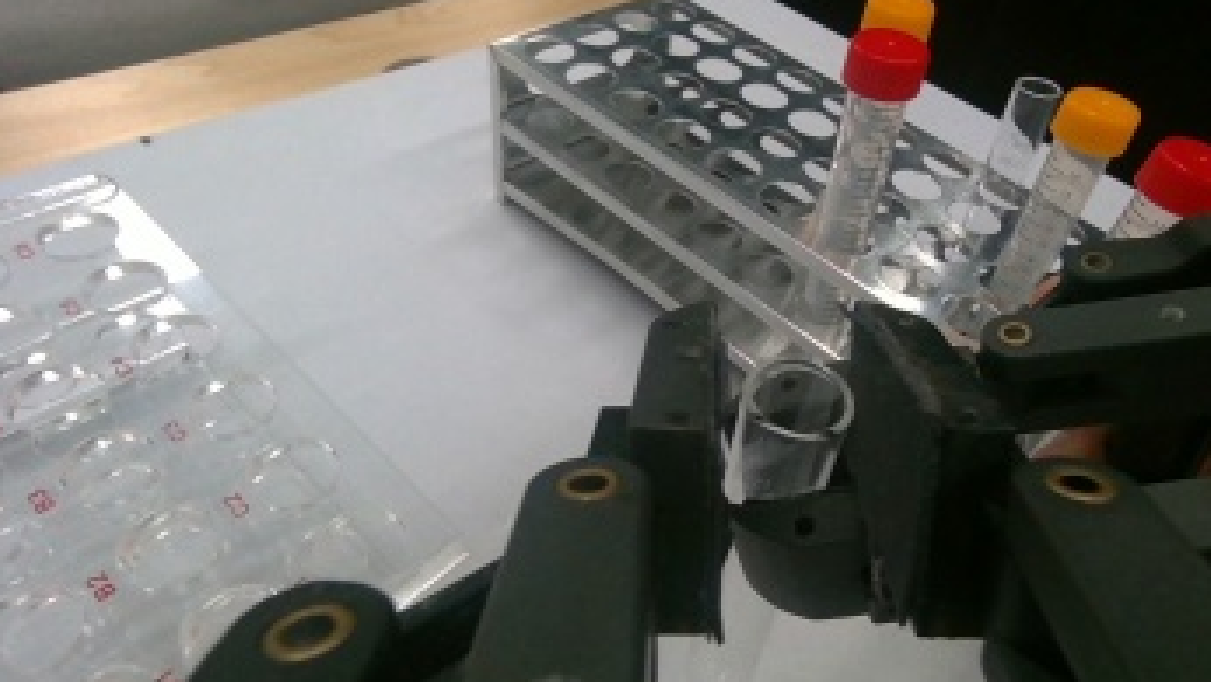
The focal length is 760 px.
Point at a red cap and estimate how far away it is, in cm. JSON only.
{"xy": [883, 68], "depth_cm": 19.0}
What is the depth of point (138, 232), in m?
0.19
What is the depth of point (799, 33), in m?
0.51
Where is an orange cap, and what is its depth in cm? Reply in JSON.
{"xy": [1097, 120], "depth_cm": 20.8}
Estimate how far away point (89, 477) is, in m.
0.15
